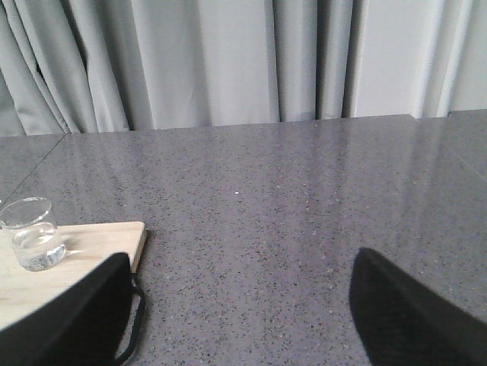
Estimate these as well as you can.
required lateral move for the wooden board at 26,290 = left
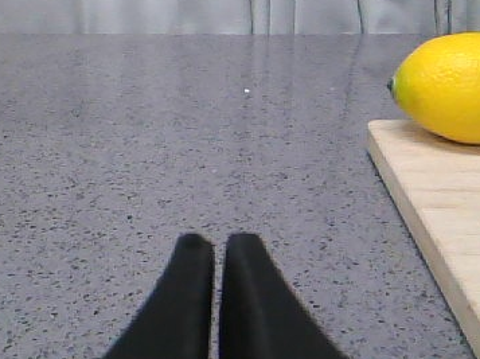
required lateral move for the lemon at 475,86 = right
